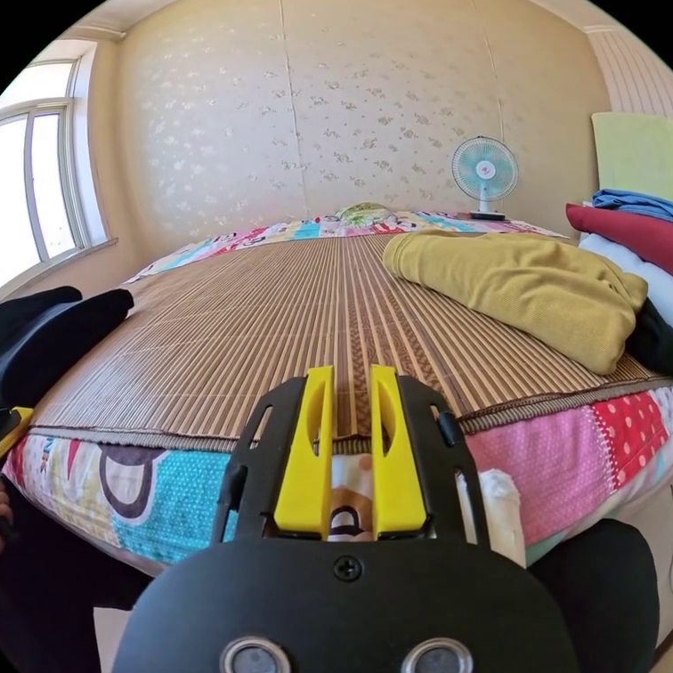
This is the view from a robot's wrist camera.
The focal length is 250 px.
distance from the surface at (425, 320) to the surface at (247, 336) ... 21cm
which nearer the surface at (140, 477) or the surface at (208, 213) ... The surface at (140, 477)
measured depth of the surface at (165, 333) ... 33cm
